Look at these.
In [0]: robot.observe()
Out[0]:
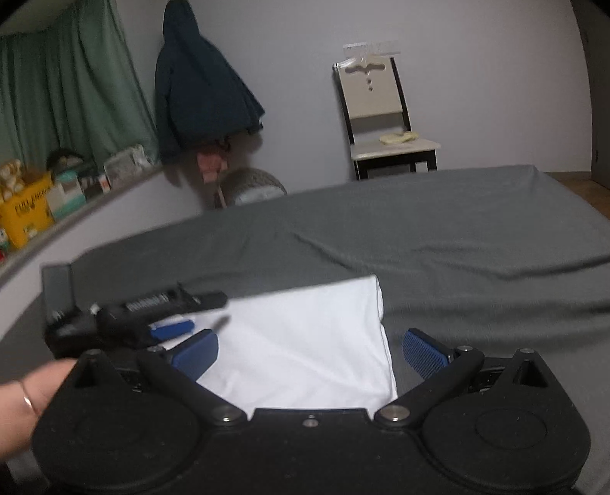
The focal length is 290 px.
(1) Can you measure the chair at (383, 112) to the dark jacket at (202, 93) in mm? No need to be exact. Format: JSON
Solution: {"estimate_mm": 945}
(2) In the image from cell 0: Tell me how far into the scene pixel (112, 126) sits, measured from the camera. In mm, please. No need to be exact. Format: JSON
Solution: {"estimate_mm": 1159}
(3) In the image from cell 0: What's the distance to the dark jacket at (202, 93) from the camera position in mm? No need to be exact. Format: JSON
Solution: {"estimate_mm": 1186}
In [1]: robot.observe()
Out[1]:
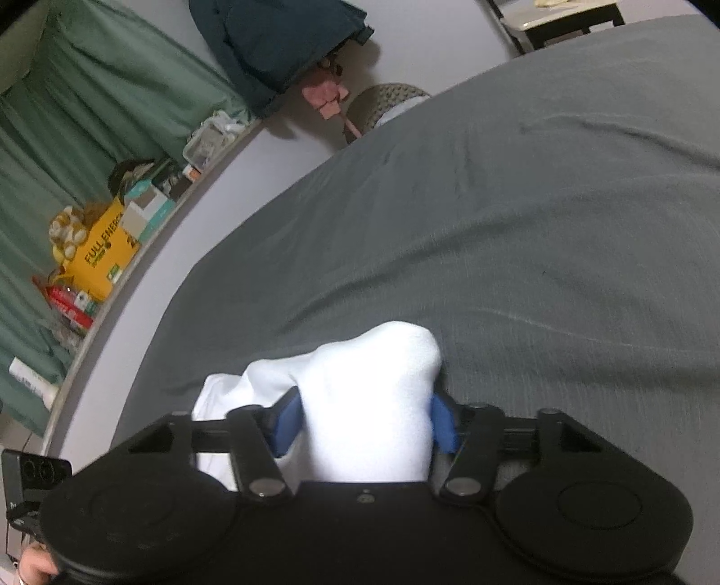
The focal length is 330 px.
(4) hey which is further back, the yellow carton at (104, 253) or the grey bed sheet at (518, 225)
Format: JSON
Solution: {"estimate": "yellow carton"}
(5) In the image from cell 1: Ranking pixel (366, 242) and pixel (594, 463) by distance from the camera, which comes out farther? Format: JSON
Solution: {"estimate": "pixel (366, 242)"}
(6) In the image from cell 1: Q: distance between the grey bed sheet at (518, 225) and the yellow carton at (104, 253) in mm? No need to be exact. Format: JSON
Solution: {"estimate_mm": 1188}
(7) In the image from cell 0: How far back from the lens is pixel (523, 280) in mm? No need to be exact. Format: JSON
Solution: {"estimate_mm": 250}
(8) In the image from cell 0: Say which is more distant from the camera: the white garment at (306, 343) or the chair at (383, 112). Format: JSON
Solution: {"estimate": "chair"}
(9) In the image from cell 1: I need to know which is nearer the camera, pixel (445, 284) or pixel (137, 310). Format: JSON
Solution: {"estimate": "pixel (445, 284)"}
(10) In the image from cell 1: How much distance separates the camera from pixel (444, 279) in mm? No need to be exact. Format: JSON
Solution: {"estimate_mm": 188}
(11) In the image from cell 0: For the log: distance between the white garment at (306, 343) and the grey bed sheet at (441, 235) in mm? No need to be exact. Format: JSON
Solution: {"estimate_mm": 252}
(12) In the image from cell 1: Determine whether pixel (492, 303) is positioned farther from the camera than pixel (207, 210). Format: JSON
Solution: {"estimate": false}
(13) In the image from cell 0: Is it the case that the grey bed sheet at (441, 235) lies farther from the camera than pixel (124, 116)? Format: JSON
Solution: {"estimate": false}
